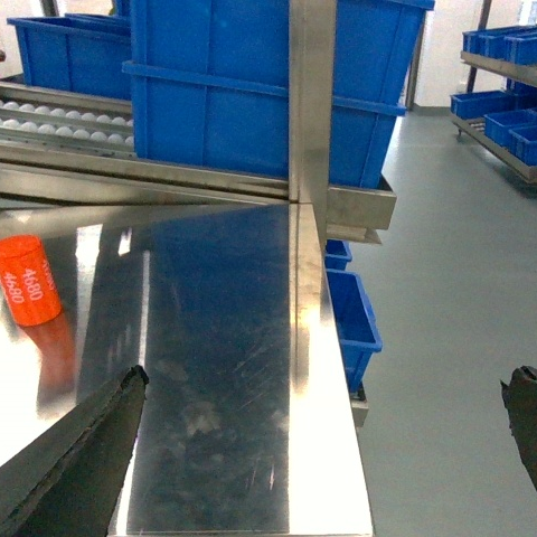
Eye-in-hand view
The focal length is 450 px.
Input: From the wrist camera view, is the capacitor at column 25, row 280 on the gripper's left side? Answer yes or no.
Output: yes
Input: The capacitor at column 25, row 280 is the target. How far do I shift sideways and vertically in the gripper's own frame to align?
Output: 263 mm left, 150 mm down
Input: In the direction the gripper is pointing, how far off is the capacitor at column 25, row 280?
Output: about 293 mm
